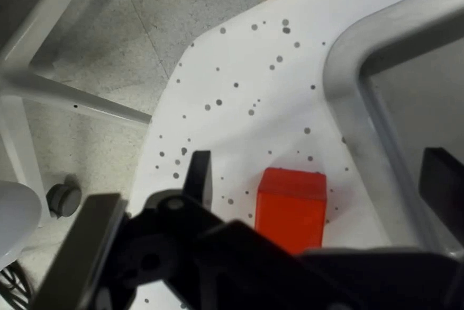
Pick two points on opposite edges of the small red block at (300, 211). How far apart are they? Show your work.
Actual size ~ 2.8 cm
Endpoints: (255, 206), (325, 214)
Apparent size = sqrt((325 - 255)**2 + (214 - 206)**2) = 70 px
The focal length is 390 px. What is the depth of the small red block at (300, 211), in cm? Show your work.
Depth = focal length * actual size / apparent size = 390 * 2.8 / 70 = 15.6 cm
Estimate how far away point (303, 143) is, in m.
0.178
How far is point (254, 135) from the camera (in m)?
0.182
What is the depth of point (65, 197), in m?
0.831
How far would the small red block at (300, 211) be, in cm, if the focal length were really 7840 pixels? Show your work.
Depth = focal length * actual size / apparent size = 7840 * 2.8 / 70 = 313.6 cm
